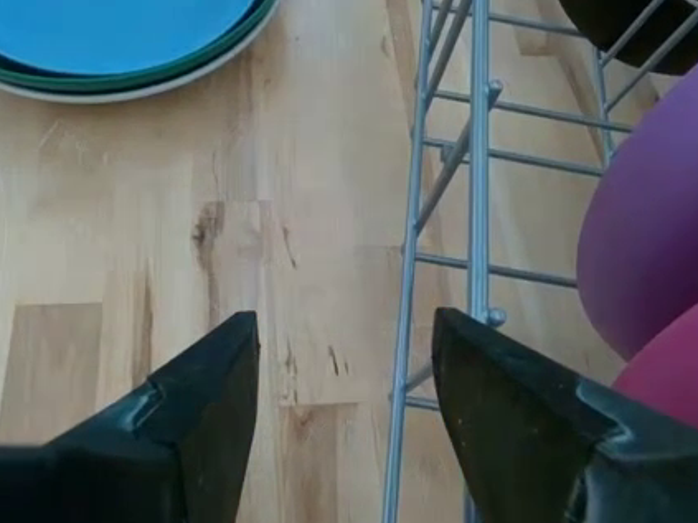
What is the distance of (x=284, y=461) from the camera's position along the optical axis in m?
0.25

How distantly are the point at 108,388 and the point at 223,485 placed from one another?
20.0cm

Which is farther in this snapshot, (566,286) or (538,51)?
(538,51)

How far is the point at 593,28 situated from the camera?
0.31 m

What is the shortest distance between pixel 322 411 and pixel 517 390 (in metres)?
0.20

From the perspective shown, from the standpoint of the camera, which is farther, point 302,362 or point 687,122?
point 302,362

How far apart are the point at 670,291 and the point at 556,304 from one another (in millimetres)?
137

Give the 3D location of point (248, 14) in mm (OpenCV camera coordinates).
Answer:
(-59, -143, 302)

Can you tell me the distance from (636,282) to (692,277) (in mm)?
15

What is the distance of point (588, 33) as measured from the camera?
31.6cm

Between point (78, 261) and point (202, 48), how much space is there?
134mm

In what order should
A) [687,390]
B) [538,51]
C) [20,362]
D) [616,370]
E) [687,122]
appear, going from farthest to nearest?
[538,51]
[616,370]
[20,362]
[687,122]
[687,390]

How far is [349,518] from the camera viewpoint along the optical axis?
24.4 cm

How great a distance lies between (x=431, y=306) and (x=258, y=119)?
0.15 metres

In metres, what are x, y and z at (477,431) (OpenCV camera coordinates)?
(0.020, 0.027, 0.088)

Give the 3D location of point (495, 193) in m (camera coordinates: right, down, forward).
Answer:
(0.086, -0.040, 0.325)

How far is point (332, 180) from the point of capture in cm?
31.2

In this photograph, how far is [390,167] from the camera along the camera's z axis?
321 mm

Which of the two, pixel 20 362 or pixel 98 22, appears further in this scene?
pixel 98 22

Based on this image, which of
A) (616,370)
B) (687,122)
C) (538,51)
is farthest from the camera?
(538,51)

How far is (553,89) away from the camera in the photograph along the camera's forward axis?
363mm

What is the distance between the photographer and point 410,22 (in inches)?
14.54

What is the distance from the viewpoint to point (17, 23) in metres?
0.30
